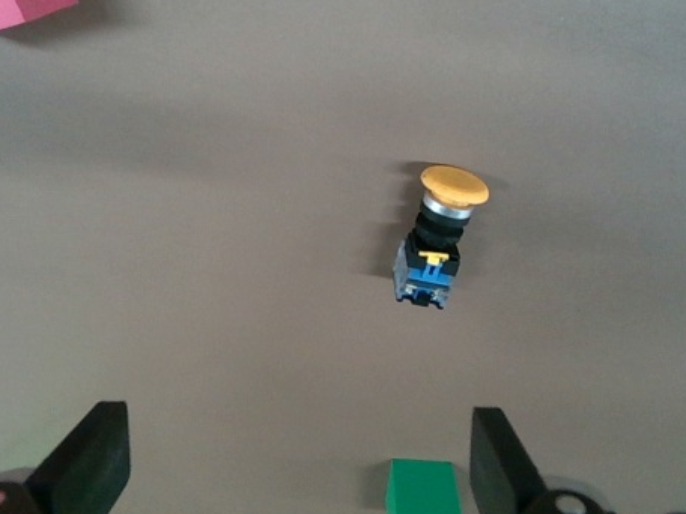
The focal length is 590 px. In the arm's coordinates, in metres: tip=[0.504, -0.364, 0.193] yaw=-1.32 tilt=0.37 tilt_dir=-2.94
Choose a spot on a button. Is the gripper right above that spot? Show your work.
Button: pixel (435, 242)
Where the gripper would land: (324, 172)
Gap right in the picture ~ 0.063 m
Gap up in the picture ~ -0.031 m
Picture right, in the arm's axes = (cos(yaw), sin(yaw)) = (cos(-1.32), sin(-1.32)) = (0.248, -0.969)
Picture up, in the arm's axes = (-sin(yaw), cos(yaw)) = (0.969, 0.248)
Move = gap right * picture right + gap up * picture up = 0.063 * (0.248, -0.969) + (-0.031) * (0.969, 0.248) = (-0.014, -0.069) m
Goal = tip + move = (0.504, -0.364) + (-0.014, -0.069) = (0.490, -0.433) m
Distance to move = sqrt((-0.014)**2 + (-0.069)**2) = 0.070 m
Lined up (within 0.02 m)? 0.070 >= 0.02, so no
